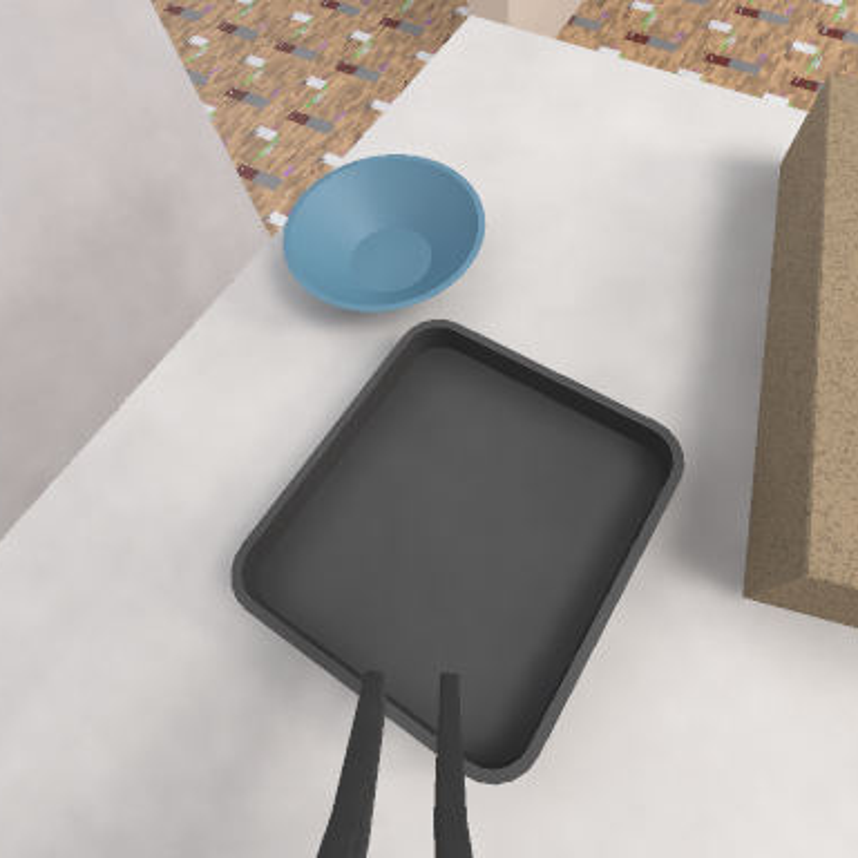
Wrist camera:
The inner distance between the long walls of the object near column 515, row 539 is 0.11 m.
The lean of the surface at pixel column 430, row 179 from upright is 47 deg.
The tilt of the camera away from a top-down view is 25 deg.
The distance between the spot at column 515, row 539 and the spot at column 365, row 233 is 0.17 m.
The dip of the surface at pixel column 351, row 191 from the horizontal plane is 42 deg.
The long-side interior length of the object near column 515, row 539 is 0.13 m.
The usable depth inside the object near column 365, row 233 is 0.02 m.
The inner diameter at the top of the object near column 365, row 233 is 0.09 m.
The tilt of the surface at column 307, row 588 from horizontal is 0 deg.
